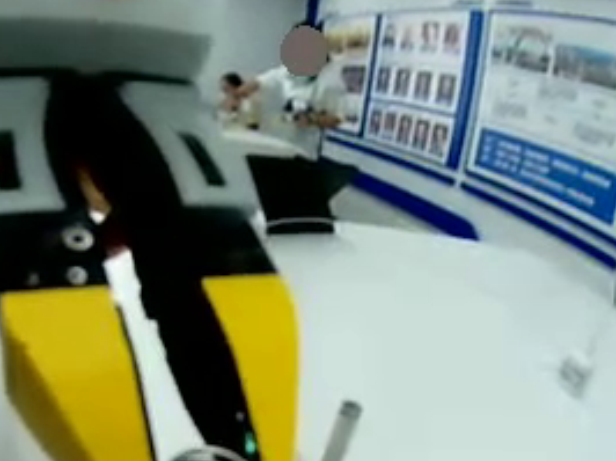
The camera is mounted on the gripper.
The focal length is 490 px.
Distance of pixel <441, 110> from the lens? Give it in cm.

311.9 centimetres

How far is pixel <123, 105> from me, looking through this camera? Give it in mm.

127 millimetres

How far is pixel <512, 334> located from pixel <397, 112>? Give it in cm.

315.8 centimetres

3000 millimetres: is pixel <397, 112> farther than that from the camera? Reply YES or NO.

YES

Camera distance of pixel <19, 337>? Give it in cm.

6.5 centimetres

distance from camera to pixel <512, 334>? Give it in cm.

56.6 centimetres

